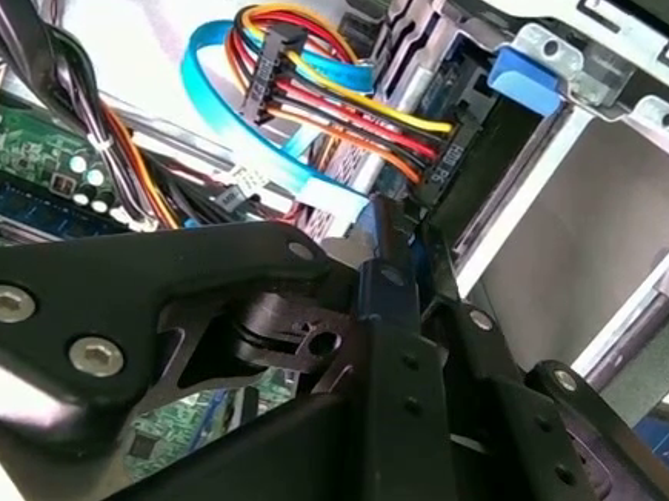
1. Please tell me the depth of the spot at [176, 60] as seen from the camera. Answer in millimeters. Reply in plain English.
The spot at [176, 60] has a depth from the camera of 297 mm.
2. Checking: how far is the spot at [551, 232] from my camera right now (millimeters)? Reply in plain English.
Seen from the camera, the spot at [551, 232] lies at a depth of 257 mm.
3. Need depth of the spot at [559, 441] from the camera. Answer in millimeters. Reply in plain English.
Relative to the camera, the spot at [559, 441] sits at a depth of 88 mm.
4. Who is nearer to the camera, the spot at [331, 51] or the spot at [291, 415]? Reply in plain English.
Between the spot at [331, 51] and the spot at [291, 415], the one that comes first in depth is the spot at [291, 415].
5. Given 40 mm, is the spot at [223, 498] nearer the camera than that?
No.
